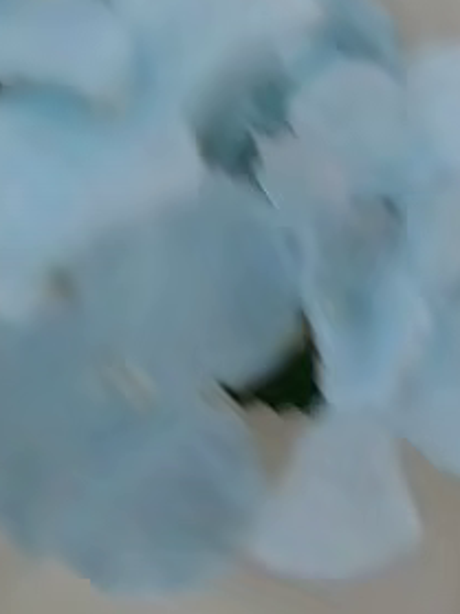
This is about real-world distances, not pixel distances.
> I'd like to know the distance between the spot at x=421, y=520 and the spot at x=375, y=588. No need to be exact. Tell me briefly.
About 20 millimetres apart.
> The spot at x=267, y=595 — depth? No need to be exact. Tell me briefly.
209 millimetres, roughly.
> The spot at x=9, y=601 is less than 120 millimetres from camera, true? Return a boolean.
False
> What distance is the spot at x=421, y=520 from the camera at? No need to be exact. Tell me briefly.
I'd estimate 200 millimetres.
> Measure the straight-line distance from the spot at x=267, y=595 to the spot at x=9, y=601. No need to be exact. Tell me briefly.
It comes to 68 millimetres.
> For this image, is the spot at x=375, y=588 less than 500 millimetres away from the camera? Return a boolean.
True
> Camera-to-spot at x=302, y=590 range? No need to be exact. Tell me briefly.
The camera is 207 millimetres from the spot at x=302, y=590.
